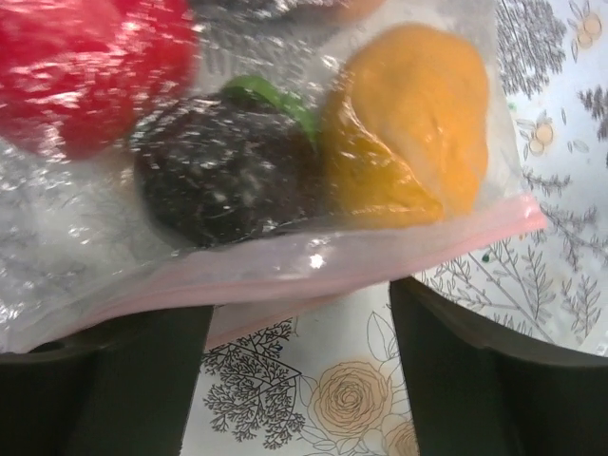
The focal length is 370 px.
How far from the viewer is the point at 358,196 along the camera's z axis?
12.2 centimetres

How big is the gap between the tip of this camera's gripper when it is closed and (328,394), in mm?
69

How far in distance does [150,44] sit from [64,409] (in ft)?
0.355

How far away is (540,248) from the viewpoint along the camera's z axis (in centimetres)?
19.1

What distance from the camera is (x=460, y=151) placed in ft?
0.395

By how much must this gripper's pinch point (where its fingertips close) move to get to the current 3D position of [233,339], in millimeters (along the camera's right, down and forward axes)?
(-32, 31, 24)

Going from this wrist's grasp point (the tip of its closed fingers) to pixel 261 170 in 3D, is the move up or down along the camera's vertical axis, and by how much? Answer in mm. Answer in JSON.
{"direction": "up", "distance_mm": 40}

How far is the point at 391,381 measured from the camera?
0.604 ft

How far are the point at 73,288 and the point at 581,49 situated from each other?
27.0cm

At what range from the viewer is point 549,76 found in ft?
0.609

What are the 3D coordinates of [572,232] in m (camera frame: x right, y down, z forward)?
(0.140, 0.000, 0.192)

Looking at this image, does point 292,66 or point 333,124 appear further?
point 292,66

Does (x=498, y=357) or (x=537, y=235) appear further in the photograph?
(x=537, y=235)

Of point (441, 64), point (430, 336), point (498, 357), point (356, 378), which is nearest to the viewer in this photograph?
point (498, 357)

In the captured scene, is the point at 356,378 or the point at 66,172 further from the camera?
the point at 356,378

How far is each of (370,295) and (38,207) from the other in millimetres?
153

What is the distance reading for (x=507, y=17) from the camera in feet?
0.594

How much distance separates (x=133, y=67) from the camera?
119 millimetres

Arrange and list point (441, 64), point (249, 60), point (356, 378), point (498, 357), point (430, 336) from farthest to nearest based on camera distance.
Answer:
1. point (356, 378)
2. point (249, 60)
3. point (441, 64)
4. point (430, 336)
5. point (498, 357)

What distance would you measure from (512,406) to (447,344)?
0.028 meters

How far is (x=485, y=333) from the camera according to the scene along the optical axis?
0.276 feet

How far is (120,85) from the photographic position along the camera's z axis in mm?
119

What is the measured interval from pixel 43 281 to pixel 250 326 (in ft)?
0.302

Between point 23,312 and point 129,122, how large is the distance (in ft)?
0.334

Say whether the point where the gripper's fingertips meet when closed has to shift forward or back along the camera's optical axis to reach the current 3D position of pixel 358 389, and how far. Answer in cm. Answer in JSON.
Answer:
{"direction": "forward", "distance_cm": 3.3}

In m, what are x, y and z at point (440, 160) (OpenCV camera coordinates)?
(0.043, -0.023, 0.117)

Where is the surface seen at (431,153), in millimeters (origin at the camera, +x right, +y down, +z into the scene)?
(40, -25, 116)
